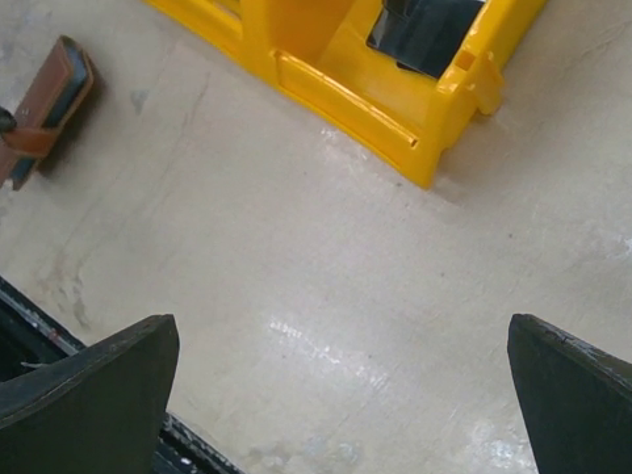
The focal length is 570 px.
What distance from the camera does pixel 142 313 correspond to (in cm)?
40.5

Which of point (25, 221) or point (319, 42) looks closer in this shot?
point (319, 42)

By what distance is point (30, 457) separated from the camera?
0.08 meters

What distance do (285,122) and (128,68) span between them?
0.469 ft

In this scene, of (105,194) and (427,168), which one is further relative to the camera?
(105,194)

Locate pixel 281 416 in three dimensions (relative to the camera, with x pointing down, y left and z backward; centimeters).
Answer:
(11.0, 2.1, -35.2)

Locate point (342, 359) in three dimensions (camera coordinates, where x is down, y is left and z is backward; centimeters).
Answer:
(7.2, -1.6, -33.5)

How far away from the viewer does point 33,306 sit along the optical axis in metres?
0.46

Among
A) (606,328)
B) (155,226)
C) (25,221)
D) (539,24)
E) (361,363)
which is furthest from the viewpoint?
(25,221)

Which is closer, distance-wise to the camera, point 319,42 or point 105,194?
point 319,42

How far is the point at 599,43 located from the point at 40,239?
41.1 centimetres

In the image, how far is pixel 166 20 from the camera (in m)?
0.41

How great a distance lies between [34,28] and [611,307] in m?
0.47

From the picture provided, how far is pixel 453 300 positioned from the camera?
0.31m

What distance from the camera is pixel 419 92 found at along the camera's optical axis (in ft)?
1.04

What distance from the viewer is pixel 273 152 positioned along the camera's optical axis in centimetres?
36.3

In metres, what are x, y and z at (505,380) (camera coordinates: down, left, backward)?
(0.075, -0.099, -0.293)

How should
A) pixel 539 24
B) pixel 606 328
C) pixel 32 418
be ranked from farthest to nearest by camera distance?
pixel 539 24 > pixel 606 328 > pixel 32 418

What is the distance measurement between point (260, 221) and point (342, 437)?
0.461ft

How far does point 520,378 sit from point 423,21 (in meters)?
0.23

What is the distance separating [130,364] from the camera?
11.8 centimetres

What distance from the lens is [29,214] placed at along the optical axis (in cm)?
46.1

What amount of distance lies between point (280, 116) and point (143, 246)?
13.6 cm
